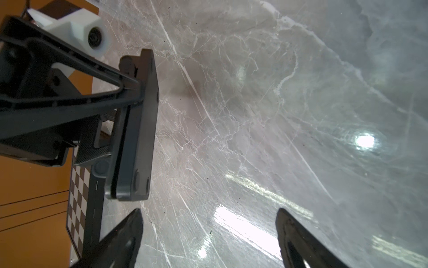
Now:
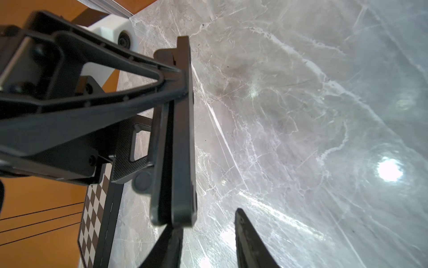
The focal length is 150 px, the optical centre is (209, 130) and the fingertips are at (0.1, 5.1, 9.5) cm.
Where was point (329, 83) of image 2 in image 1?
[282, 19]
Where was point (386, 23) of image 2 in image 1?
out of view
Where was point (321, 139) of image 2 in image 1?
[277, 71]
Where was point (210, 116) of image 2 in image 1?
[183, 74]
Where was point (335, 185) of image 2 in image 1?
[289, 109]
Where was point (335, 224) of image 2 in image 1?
[290, 143]
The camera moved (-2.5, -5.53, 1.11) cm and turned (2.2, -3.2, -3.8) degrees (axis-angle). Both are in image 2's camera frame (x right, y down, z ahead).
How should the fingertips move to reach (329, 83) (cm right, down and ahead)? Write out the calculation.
In image 1: (282, 19)
Lens distortion: small, but non-square pixels can throw off triangulation
Depth ≈ 14.8 cm
Right of the camera ≈ 11.9 cm
Down from the camera ≈ -4.3 cm
Offset = (right, down, depth) - fingertips = (11.9, -4.3, 14.8) - (0.1, 5.1, 9.5) = (11.8, -9.4, 5.3) cm
Between the fingers? no
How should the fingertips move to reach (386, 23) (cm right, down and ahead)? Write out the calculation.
In image 1: out of view, so can't triangulate
Depth ≈ 12.7 cm
Right of the camera ≈ 15.1 cm
Down from the camera ≈ -8.4 cm
Offset = (right, down, depth) - fingertips = (15.1, -8.4, 12.7) - (0.1, 5.1, 9.5) = (15.0, -13.5, 3.2) cm
Between the fingers? no
